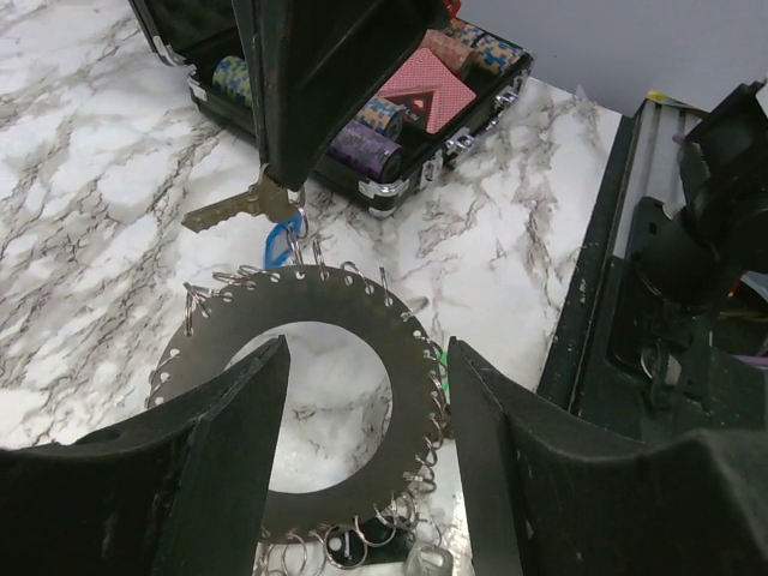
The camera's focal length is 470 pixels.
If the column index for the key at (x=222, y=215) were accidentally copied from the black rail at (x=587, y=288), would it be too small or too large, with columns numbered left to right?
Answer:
Too large.
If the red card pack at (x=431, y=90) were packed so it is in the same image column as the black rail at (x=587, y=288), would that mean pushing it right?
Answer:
Yes.
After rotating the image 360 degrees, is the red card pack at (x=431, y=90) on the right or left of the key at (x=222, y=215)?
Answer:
Right.
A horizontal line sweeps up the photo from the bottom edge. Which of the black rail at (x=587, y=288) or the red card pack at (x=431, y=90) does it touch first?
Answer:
The black rail.
